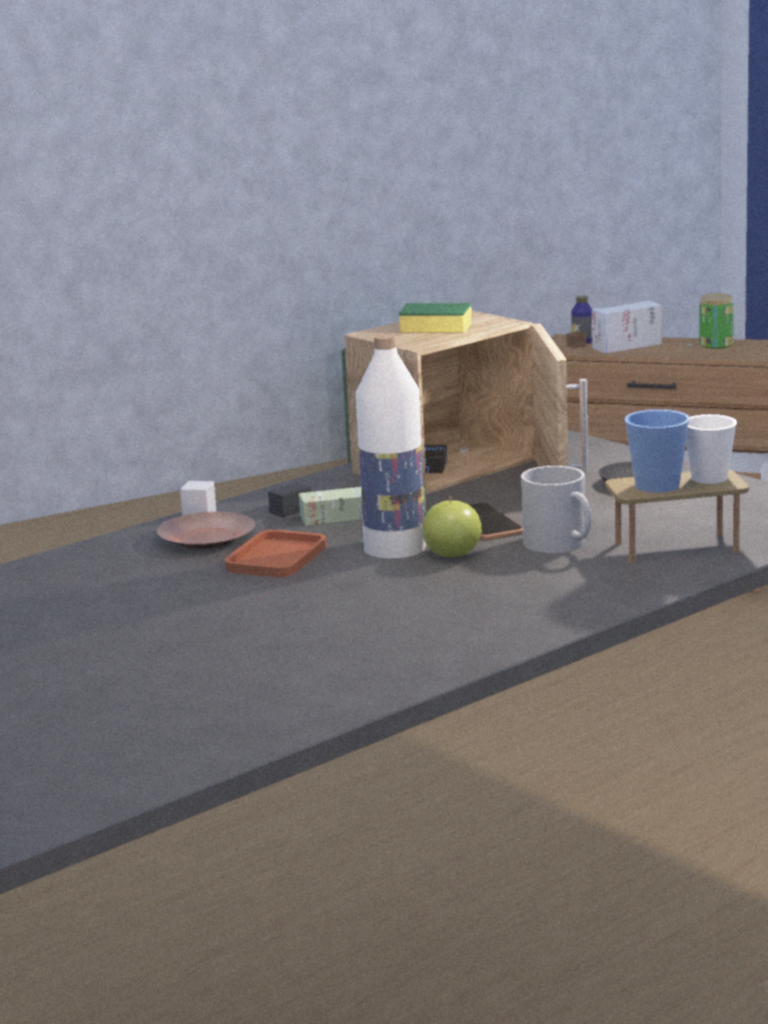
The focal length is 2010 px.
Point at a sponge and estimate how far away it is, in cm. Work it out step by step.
Location: (435, 317)
Edges: (399, 318), (470, 318)
Size in pixels = 470 − 399 = 71 px
Physical size ≈ 11.1 cm
Depth = focal length × physical size / size in pixels = 2010 × 11.1 / 71 = 314.2 cm
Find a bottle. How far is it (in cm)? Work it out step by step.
Location: (390, 455)
Edges: (384, 334), (395, 557)
Size in pixels = √((395 − 384)² + (557 − 334)²) = 223 px
Physical size ≈ 31.8 cm
Depth = focal length × physical size / size in pixels = 2010 × 31.8 / 223 = 286.6 cm
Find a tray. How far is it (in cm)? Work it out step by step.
Location: (275, 553)
Edges: (232, 553), (318, 553)
Size in pixels = 318 − 232 = 86 px
Physical size ≈ 12.2 cm
Depth = focal length × physical size / size in pixels = 2010 × 12.2 / 86 = 285.1 cm
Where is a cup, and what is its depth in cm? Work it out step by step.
Location: (657, 448)
Edges: (630, 451), (684, 451)
Size in pixels = 684 − 630 = 54 px
Physical size ≈ 7.3 cm
Depth = focal length × physical size / size in pixels = 2010 × 7.3 / 54 = 271.7 cm
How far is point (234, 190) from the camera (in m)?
5.70
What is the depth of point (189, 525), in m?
2.99
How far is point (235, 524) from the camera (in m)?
2.98
